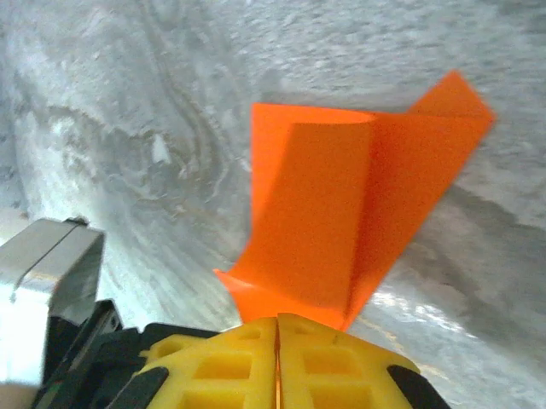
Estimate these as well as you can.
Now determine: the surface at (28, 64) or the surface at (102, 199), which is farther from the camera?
the surface at (28, 64)
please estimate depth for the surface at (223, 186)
16 cm
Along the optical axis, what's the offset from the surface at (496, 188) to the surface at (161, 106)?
11 cm
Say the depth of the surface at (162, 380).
6 cm
